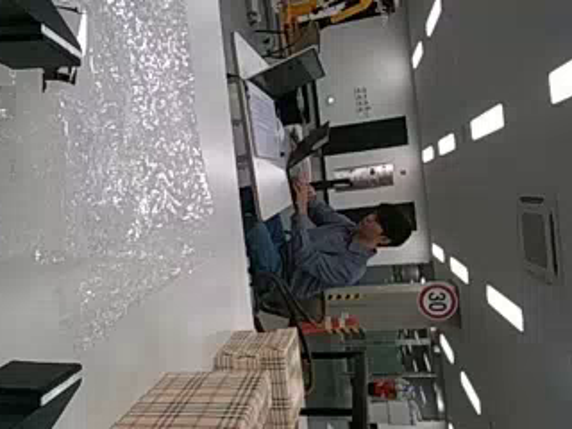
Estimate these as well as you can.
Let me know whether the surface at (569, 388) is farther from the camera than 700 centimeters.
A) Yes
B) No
B

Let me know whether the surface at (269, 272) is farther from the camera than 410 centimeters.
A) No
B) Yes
A

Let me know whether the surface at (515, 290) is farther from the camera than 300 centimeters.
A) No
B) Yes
B

